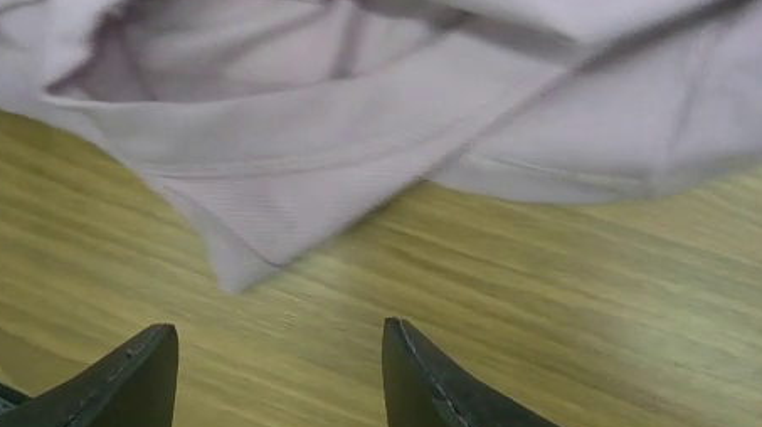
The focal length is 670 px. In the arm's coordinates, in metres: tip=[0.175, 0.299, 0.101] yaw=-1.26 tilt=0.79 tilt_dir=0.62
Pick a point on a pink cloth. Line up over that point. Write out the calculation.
Pink cloth: at (295, 31)
Going straight down, the gripper lands at: (354, 281)
Gap right in the picture ≈ -0.016 m
Gap up in the picture ≈ 0.080 m
Picture right, in the arm's axes = (cos(yaw), sin(yaw)) = (cos(-1.26), sin(-1.26)) = (0.306, -0.952)
Picture up, in the arm's axes = (-sin(yaw), cos(yaw)) = (0.952, 0.306)
Move = gap right × picture right + gap up × picture up = -0.016 × (0.306, -0.952) + 0.080 × (0.952, 0.306) = (0.071, 0.040) m
Target = tip + move = (0.175, 0.299) + (0.071, 0.040) = (0.246, 0.339) m
Length of the move = √(0.071² + 0.040²) = 0.081 m
Already lined up (within 0.02 m)? 0.081 ≥ 0.02, so no
